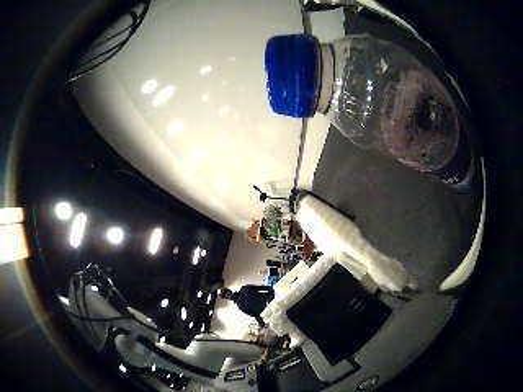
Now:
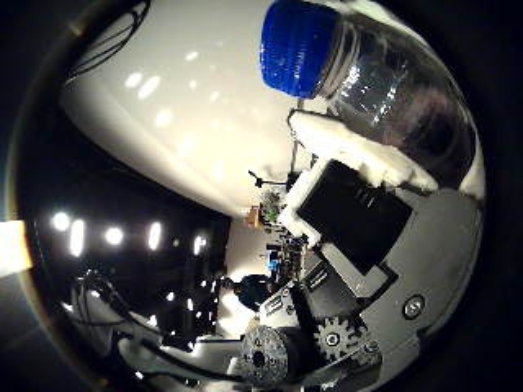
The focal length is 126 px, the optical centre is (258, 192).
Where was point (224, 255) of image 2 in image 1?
[223, 268]
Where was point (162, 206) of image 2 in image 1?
[165, 212]
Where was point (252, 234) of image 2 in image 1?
[253, 248]
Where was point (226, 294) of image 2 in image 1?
[221, 307]
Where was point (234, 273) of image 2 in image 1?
[233, 284]
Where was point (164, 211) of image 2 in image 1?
[167, 217]
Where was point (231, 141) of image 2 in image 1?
[239, 155]
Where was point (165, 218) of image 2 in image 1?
[168, 223]
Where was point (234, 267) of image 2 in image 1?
[233, 279]
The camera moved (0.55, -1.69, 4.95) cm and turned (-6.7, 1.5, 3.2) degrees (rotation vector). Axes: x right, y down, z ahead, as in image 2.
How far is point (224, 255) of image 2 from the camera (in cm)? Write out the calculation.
Match in image 1: (223, 268)
Lens distortion: too large to triangulate
Depth by eye ≈ 631.2 cm
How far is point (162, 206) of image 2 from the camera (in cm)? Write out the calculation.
Match in image 1: (165, 212)
Lens distortion: too large to triangulate
Depth by eye ≈ 304.8 cm
